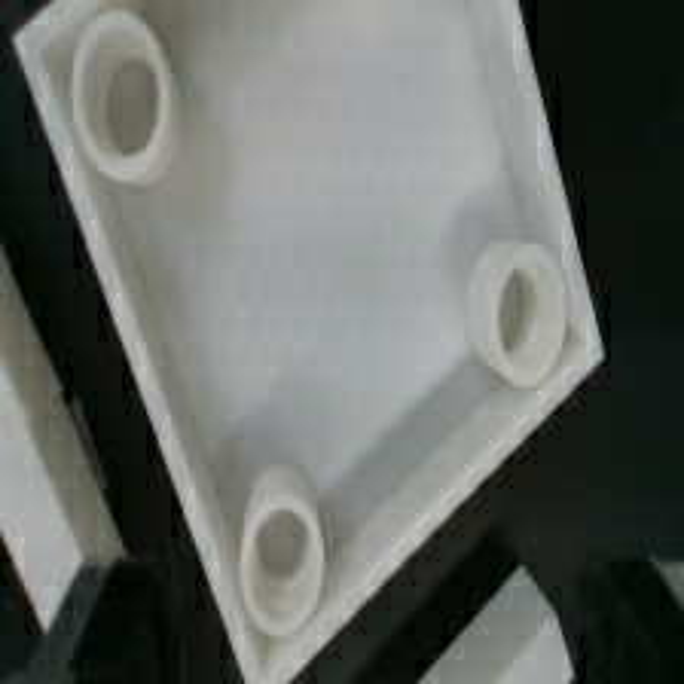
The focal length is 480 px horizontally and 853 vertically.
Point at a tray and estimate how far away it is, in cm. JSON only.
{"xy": [306, 306], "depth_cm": 21.1}
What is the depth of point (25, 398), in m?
0.18
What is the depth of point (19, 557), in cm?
17.7
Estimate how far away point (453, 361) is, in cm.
22.3
